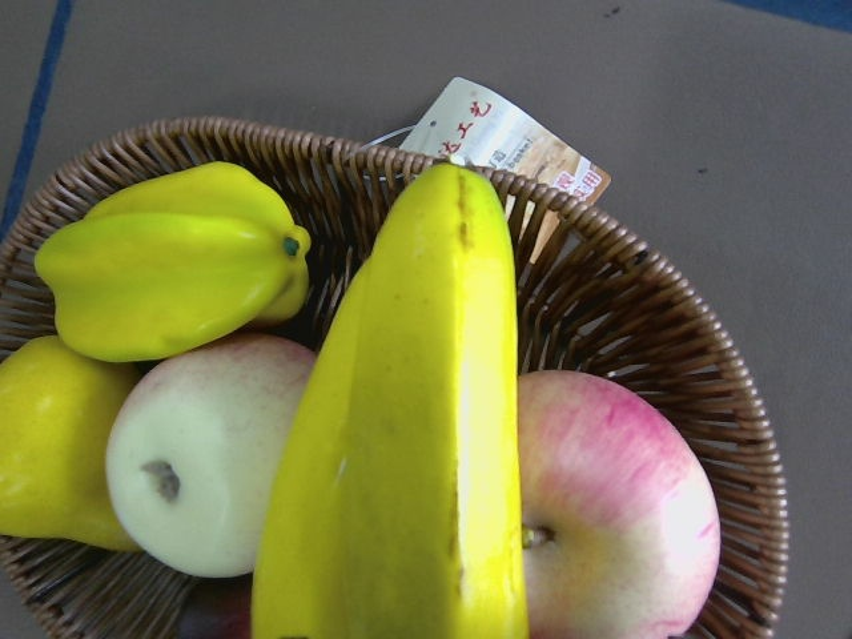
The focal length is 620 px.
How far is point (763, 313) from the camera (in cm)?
21.2
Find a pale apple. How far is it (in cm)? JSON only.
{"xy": [201, 466], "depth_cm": 18.6}
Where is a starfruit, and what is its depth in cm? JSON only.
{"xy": [175, 260], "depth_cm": 19.5}
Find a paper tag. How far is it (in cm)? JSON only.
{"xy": [506, 140], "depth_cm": 22.5}
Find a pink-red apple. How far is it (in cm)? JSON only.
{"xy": [626, 506], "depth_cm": 15.0}
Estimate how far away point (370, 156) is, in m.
0.199
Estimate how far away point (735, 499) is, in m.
0.182
